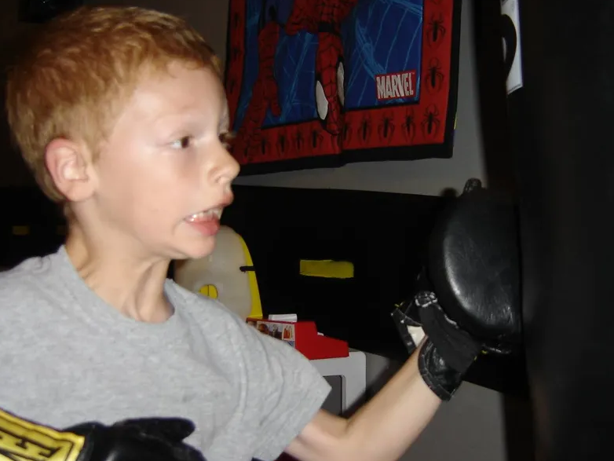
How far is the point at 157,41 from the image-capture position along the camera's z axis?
1135mm

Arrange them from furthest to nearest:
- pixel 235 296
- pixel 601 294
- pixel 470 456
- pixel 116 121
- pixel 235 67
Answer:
pixel 235 67, pixel 235 296, pixel 470 456, pixel 116 121, pixel 601 294

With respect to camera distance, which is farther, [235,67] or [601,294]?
[235,67]

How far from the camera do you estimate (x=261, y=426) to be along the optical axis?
126 cm

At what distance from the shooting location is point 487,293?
1.20 metres

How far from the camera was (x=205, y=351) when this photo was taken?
121 centimetres

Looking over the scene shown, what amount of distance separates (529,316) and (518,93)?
25cm

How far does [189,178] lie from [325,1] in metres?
1.48

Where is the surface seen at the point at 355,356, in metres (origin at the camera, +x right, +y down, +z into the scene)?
(0.12, 0.31, 2.38)

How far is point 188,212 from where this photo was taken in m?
1.11

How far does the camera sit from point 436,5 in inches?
82.1

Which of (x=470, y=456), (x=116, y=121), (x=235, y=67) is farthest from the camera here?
(x=235, y=67)

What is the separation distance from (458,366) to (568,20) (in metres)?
0.49

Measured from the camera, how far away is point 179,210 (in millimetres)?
1109

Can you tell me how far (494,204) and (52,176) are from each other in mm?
554

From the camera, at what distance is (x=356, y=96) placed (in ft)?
7.80

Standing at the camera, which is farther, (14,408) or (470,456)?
(470,456)

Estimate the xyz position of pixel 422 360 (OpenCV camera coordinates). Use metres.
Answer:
(0.16, 0.18, 1.29)

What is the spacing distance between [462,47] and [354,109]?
362mm

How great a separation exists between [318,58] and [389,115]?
14.5 inches

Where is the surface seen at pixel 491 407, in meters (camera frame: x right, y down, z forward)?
(0.39, 0.38, 2.02)

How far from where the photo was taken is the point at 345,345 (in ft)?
7.56

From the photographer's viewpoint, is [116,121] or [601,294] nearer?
[601,294]
